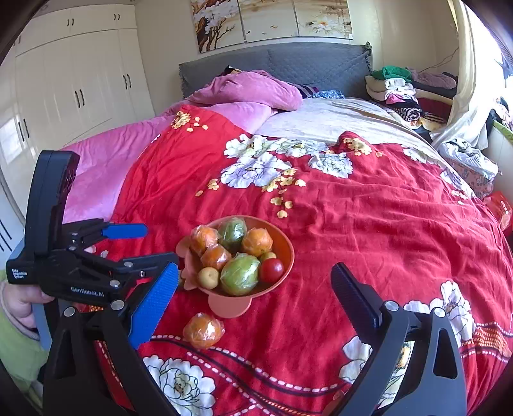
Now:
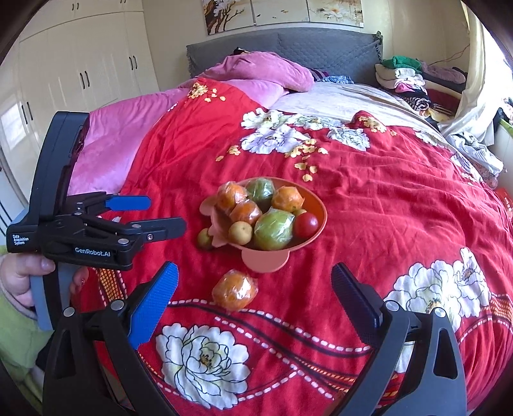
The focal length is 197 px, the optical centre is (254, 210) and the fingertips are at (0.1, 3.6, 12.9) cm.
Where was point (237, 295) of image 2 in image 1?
[203, 337]
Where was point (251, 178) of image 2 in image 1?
[227, 216]
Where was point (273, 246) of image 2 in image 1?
[238, 292]
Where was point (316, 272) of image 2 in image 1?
[279, 317]
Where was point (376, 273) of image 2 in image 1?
[340, 318]
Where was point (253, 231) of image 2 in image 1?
[219, 277]
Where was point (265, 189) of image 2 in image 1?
[236, 231]
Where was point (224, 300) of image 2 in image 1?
[192, 340]
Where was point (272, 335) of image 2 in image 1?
[236, 372]
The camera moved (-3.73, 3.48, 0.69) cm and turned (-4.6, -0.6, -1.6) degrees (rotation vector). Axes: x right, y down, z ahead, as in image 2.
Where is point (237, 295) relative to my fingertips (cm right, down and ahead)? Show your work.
Match in image 1: (203, 337)
Lens distortion: too large to triangulate
Depth: about 16.3 cm
Right of the camera: about -1.5 cm
Down from the camera: about 7.6 cm
Offset = (right, down, depth) - fingertips = (-1.5, 7.6, 16.3) - (0.1, 3.6, 12.9) = (-1.6, 4.0, 3.4) cm
Would the fingertips close on that exact spot? no
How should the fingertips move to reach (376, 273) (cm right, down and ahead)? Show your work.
Match in image 1: (340, 318)
Lens distortion: too large to triangulate
Depth: about 16.2 cm
Right of the camera: about 12.3 cm
Down from the camera: about 6.3 cm
Offset = (right, down, depth) - fingertips = (12.3, 6.3, 16.2) - (0.1, 3.6, 12.9) = (12.2, 2.7, 3.3) cm
Would the fingertips close on that exact spot? no
